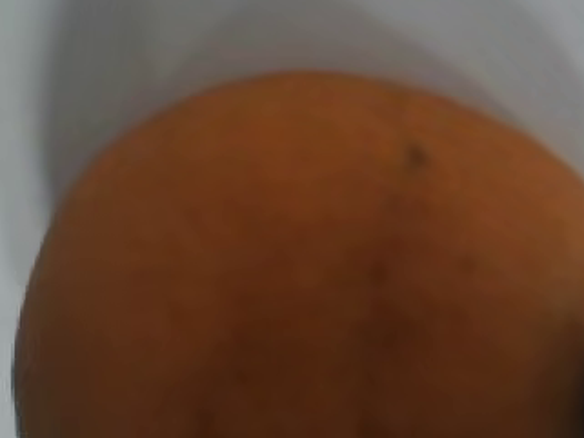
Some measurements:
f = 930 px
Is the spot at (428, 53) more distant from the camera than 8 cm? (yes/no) Yes
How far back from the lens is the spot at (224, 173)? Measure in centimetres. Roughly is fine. 12
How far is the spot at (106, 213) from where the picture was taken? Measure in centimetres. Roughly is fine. 12
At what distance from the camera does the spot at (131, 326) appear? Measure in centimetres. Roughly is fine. 11
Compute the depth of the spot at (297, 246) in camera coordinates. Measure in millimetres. 113
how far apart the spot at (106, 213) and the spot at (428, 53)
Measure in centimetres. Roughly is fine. 5
